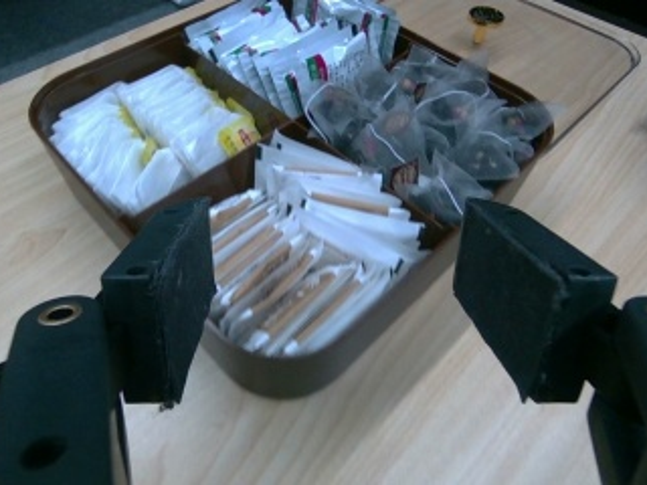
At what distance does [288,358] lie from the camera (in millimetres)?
182

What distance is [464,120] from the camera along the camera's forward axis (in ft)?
0.894

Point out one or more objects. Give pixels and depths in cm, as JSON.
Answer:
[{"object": "stick sachets", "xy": [302, 273], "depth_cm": 21.7}]

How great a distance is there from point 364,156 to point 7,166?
10.43 inches

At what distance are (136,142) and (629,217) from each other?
1.140 ft

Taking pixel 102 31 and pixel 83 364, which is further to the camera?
pixel 102 31

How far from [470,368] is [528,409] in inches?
1.38

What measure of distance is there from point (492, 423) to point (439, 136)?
163mm

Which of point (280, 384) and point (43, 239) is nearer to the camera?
point (280, 384)

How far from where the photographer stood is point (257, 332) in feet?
0.657

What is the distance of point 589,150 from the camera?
35.9cm

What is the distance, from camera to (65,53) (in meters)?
1.524

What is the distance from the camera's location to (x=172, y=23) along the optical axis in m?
0.433

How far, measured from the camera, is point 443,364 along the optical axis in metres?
0.248

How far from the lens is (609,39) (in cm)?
45.6

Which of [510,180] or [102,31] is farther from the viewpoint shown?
[102,31]

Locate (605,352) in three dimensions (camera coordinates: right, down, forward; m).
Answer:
(0.047, 0.018, 0.074)

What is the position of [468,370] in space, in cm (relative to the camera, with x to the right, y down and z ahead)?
(8.0, 7.2, 24.7)
